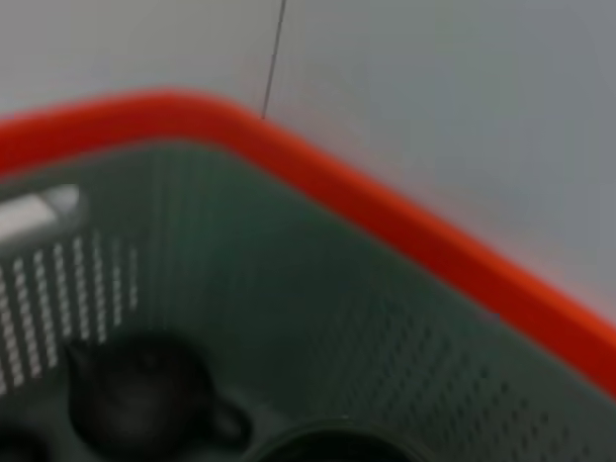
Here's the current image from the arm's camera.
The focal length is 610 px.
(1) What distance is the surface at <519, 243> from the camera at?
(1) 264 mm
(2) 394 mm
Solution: 1
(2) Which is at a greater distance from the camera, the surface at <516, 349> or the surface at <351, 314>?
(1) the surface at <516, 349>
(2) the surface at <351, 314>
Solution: 2
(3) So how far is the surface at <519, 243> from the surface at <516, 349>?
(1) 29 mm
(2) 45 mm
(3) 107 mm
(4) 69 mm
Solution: 2
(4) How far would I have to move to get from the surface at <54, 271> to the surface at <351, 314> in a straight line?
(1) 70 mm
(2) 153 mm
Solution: 2
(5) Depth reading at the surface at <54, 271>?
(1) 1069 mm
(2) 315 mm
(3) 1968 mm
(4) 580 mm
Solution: 2
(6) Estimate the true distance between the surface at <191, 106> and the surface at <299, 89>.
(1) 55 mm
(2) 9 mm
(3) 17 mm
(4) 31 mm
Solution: 1
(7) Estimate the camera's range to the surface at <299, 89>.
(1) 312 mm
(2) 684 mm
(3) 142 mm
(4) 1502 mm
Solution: 1
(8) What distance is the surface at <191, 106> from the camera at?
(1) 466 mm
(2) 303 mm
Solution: 2
